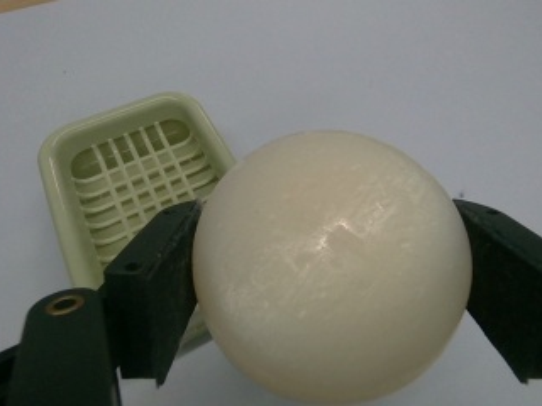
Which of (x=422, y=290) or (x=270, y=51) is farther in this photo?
(x=270, y=51)

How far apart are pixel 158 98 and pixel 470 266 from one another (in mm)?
178

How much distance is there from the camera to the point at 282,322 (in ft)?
0.23

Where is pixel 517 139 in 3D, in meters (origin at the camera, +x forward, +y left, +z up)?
(0.231, -0.161, 0.041)

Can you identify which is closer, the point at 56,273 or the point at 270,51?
the point at 56,273

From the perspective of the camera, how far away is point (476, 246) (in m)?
0.08

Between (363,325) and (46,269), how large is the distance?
0.17m

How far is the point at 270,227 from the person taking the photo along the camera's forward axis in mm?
77

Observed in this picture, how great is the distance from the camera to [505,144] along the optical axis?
229 millimetres

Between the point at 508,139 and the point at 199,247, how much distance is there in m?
0.23

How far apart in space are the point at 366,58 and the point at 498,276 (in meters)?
0.23

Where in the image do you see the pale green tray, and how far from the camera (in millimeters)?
(131,170), 198 millimeters

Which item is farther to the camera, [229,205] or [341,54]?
[341,54]

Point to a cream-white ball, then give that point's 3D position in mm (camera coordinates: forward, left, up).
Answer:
(331, 261), at (72, -12, -12)

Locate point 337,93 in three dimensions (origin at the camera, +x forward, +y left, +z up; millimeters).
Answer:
(251, -46, 75)

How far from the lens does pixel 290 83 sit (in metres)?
0.26

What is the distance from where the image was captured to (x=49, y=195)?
17.2 centimetres

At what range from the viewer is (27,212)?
20.3cm

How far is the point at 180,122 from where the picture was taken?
20.9 centimetres
